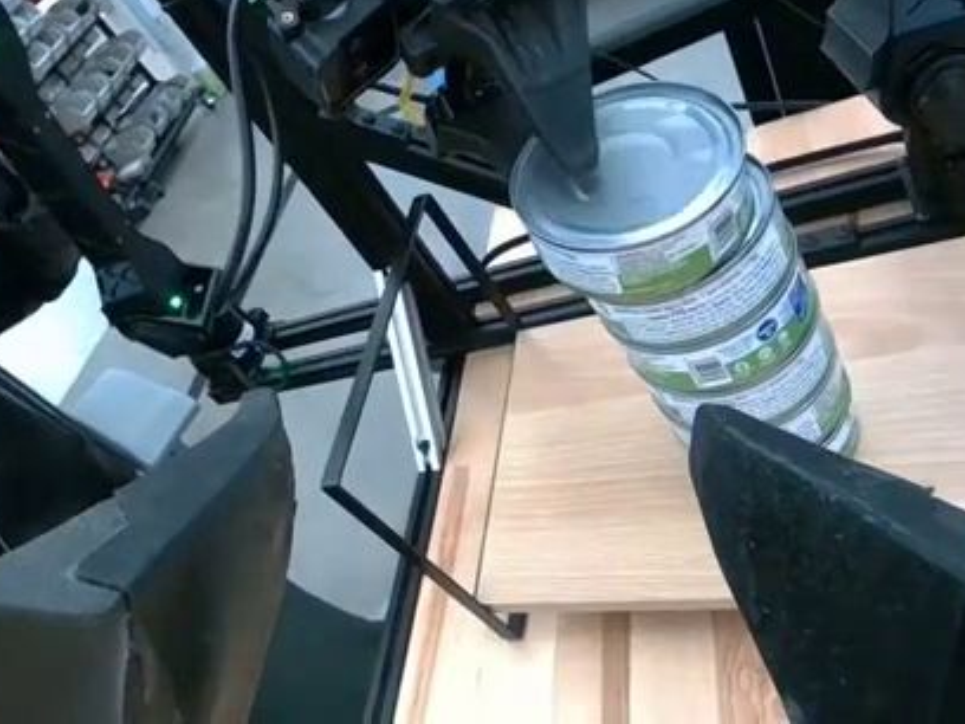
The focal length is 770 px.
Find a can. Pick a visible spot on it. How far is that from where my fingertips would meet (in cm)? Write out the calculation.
Where the fingertips would meet: pixel (503, 439), depth ≈ 10.9 cm
Can: pixel (637, 228), depth ≈ 26.1 cm
Ahead = object depth − fingertip depth = 26.1 − 10.9 = 15.2 cm
Right of the fingertips ≈ 6.0 cm
Down from the fingertips ≈ -4.6 cm
Total distance = √(ahead² + right² + down²) = √(15.2² + 6.0² + (-4.6)²) = 17.0 cm
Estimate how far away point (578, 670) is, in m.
0.412
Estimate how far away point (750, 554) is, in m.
0.090
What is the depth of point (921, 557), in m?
0.064
